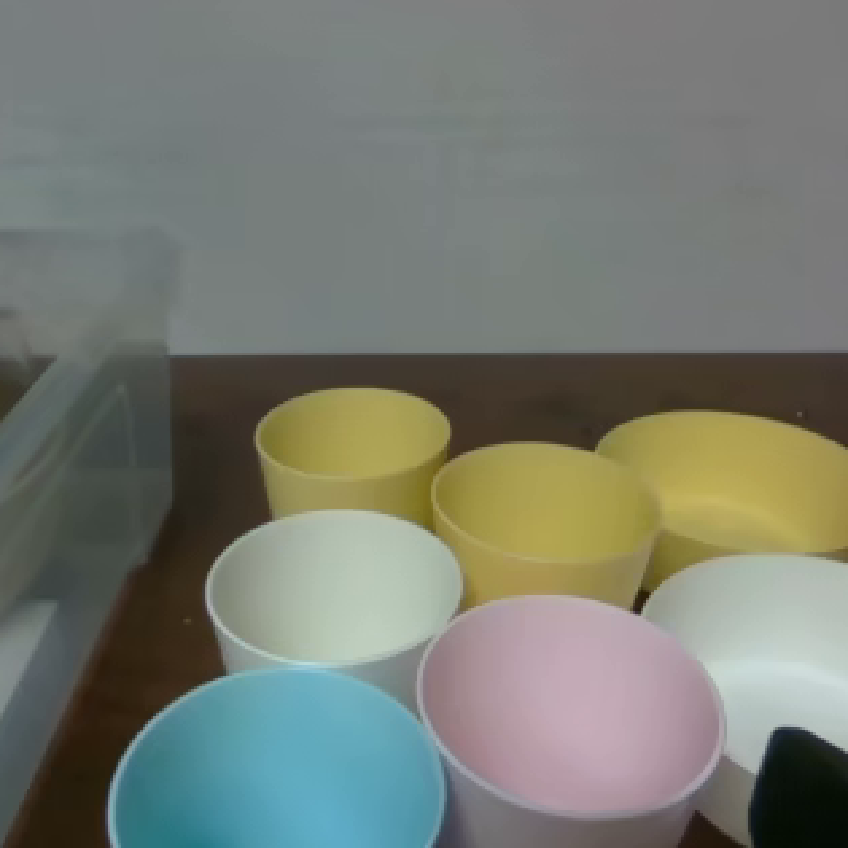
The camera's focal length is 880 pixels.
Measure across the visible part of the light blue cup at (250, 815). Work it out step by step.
Physical size ≈ 7.5 cm
Opposite edges: (109, 815), (442, 815)
Size in pixels = 442 - 109 = 333 px
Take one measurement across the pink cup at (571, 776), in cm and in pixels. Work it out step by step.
Physical size ≈ 6.2 cm
Opposite edges: (450, 792), (717, 757)
Size in pixels = √((717 - 450)² + (792 - 757)²) = 269 px
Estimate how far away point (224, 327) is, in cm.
62.1
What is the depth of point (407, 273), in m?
0.591
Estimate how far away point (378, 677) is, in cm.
23.7
